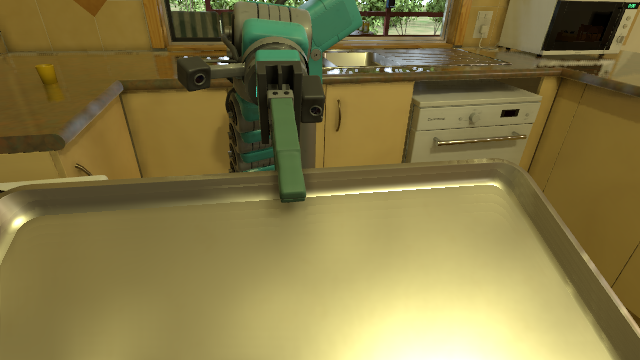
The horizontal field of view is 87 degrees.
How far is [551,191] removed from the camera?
1.624 metres

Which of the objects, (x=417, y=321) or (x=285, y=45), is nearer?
(x=417, y=321)

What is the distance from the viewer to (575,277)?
0.746 feet

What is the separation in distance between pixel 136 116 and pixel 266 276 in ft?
3.860

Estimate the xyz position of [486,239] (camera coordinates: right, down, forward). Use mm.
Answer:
(122, 44, 248)

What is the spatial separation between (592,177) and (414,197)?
5.177 ft

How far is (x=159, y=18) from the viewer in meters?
1.540

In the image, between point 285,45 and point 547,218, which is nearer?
point 547,218

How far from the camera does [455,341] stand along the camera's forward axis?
20.0cm

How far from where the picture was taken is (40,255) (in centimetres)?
21.3

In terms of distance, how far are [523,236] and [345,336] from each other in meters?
0.156

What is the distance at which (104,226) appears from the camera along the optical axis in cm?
22.9

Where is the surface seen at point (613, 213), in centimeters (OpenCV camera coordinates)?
(117.7, 13.4, 135.6)

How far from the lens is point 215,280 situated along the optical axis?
0.694ft

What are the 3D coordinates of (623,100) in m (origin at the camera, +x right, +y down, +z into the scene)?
(1.151, -0.302, 1.283)

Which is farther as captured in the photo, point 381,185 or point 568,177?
point 568,177

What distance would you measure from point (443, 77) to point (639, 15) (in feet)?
5.914

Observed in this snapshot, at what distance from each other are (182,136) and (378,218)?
1.159 m

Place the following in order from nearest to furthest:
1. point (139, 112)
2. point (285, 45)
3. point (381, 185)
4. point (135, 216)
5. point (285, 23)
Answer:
point (135, 216), point (381, 185), point (285, 45), point (285, 23), point (139, 112)

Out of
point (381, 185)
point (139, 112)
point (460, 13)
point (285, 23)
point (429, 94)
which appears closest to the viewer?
point (381, 185)

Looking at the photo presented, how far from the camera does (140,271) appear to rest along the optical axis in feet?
0.694

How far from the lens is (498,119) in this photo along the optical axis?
149.4cm

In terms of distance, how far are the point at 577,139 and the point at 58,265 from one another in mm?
1816
